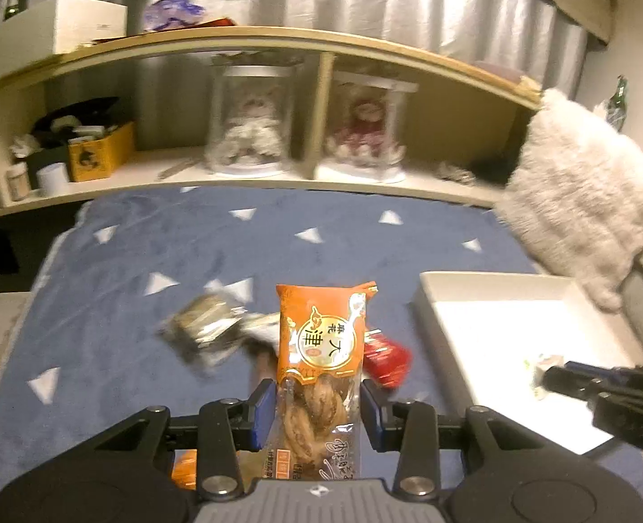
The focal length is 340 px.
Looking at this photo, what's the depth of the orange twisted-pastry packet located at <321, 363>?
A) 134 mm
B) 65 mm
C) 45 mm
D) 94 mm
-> A) 134 mm
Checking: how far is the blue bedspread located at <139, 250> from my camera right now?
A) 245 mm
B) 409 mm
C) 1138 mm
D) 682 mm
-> B) 409 mm
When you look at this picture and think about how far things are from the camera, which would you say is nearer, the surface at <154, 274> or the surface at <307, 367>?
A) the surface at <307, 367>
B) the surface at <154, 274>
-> A) the surface at <307, 367>
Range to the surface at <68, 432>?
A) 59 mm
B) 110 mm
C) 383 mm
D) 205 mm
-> D) 205 mm
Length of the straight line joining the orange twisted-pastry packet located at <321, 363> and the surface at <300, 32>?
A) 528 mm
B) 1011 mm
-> A) 528 mm
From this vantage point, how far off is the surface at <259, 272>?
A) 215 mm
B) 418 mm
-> B) 418 mm
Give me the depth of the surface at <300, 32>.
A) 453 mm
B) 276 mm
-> A) 453 mm
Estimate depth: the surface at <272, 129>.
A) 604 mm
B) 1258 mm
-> A) 604 mm
